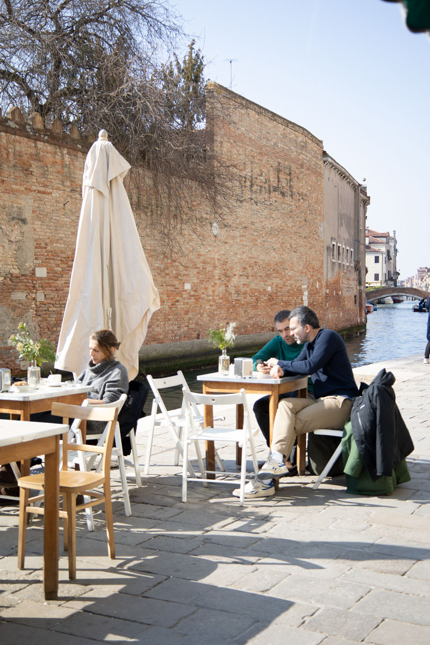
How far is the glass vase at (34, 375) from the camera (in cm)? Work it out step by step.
Edge pixels: (34, 360), (34, 387)
Real span ≈ 20.8 cm
Span in the image = 387 − 360 = 27 px
Focal length ≈ 680 px
Depth = focal length × real span / span in the image = 680 × 20.8 / 27 = 523.9 cm
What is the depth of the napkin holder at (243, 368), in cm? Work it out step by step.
Edge pixels: (243, 357), (243, 377)
Real span ≈ 16.7 cm
Span in the image = 377 − 357 = 20 px
Depth = focal length × real span / span in the image = 680 × 16.7 / 20 = 567.8 cm
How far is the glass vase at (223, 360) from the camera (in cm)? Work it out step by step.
Edge pixels: (224, 348), (224, 375)
Real span ≈ 23.3 cm
Span in the image = 375 − 348 = 27 px
Depth = focal length × real span / span in the image = 680 × 23.3 / 27 = 586.8 cm
